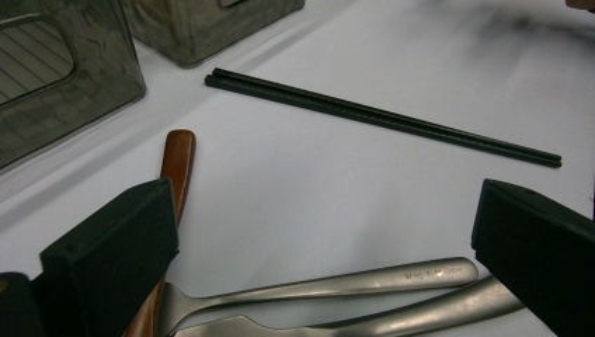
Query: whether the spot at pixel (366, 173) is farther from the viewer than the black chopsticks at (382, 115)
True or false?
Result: False
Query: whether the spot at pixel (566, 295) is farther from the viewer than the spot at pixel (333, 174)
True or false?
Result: False
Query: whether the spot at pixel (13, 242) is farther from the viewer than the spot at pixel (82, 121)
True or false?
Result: False
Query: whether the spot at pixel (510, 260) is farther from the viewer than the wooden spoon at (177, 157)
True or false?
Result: False
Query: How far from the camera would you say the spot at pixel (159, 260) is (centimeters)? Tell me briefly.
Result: In this image, the depth of the spot at pixel (159, 260) is roughly 7.7 cm.
